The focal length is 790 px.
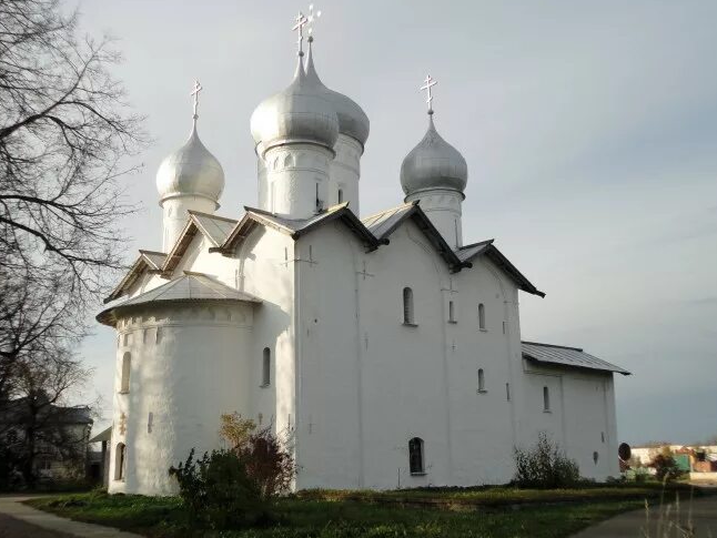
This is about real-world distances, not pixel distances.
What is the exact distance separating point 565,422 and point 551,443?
1.50 m

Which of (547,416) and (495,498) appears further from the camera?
(547,416)

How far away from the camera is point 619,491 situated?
62.8ft

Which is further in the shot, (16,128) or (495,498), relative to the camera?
(495,498)

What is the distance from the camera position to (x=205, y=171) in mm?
26801

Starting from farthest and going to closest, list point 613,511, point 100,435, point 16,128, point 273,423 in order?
point 100,435
point 273,423
point 613,511
point 16,128

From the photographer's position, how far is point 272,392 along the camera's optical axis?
65.2 ft

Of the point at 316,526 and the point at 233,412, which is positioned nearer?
the point at 316,526

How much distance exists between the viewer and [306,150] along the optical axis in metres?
23.2

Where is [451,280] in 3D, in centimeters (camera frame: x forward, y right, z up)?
(2417, 283, -34)

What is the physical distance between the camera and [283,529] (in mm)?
11558

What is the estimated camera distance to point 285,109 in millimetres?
23066

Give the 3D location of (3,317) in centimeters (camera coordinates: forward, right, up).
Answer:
(683, -312, -43)

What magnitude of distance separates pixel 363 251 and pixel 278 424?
17.3ft

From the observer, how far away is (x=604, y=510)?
15.6m

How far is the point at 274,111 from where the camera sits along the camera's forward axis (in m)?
23.3

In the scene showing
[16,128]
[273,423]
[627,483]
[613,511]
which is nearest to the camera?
[16,128]

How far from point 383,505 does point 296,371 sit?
5092mm

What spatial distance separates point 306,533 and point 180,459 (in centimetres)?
869

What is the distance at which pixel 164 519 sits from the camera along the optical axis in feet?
44.7

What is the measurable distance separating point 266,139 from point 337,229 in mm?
4352

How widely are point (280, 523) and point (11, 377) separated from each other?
633 cm

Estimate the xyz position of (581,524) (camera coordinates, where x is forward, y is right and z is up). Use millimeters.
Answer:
(13437, 3761, -4319)
